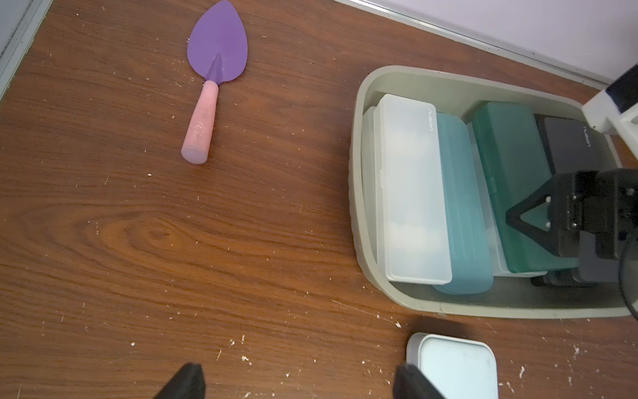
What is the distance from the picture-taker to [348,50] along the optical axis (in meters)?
0.424

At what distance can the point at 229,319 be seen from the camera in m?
0.272

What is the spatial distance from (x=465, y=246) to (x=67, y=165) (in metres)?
0.450

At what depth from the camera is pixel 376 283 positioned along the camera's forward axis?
267 millimetres

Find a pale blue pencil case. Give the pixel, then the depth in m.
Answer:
(456, 382), 0.281 m

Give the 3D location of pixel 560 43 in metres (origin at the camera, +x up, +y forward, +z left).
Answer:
(0.254, 0.519, -0.416)

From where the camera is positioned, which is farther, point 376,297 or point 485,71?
point 485,71

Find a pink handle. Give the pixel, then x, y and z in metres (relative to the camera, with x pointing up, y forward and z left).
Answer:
[201,126], at (0.072, 0.289, 0.126)

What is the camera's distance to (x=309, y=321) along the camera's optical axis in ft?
0.955

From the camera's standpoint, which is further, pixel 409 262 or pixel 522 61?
pixel 522 61

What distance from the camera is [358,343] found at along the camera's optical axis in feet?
0.980

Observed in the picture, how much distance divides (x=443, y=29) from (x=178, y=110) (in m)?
0.448

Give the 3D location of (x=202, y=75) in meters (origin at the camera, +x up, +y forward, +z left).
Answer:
(0.146, 0.342, 0.147)

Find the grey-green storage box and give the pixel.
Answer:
(355,201)

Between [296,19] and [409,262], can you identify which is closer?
[409,262]

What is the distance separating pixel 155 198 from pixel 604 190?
410 mm

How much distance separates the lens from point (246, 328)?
273 mm

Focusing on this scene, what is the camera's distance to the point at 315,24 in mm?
423

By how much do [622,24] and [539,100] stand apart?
0.245m

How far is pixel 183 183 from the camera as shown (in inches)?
11.78
